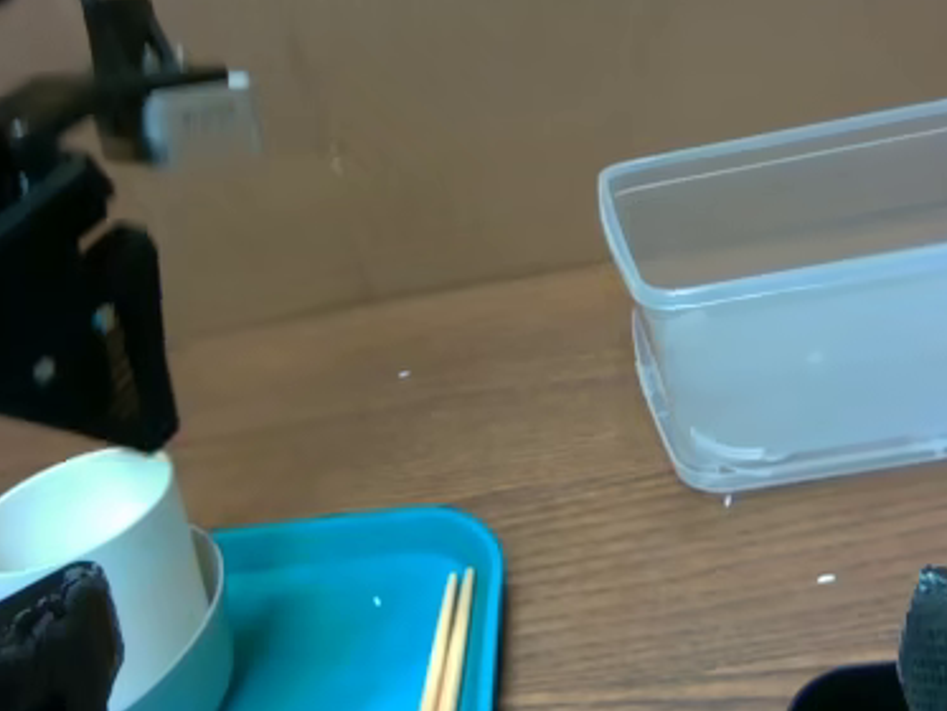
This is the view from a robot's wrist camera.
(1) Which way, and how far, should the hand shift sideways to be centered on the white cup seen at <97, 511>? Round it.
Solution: left by 6 inches
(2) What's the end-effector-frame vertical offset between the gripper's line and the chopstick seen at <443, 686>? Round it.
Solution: down by 7 inches
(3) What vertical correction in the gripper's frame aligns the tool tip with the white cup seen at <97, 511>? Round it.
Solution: down by 5 inches
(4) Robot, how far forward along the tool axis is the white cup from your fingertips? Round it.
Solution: about 7 inches
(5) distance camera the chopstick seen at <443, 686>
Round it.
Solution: about 12 inches
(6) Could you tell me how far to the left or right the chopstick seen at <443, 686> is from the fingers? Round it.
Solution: left by 1 inch
